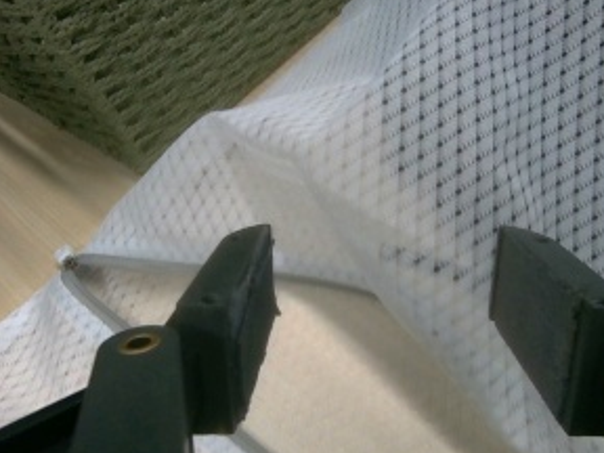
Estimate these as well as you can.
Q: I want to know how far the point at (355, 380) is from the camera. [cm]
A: Depth: 18.3 centimetres.
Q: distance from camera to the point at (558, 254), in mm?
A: Depth: 82 millimetres.
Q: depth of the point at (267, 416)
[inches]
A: Roughly 7.2 inches.
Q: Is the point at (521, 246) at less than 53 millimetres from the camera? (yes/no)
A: no
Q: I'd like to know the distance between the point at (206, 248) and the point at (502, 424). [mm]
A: Around 141 millimetres.
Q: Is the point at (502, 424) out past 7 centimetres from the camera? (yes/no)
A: yes
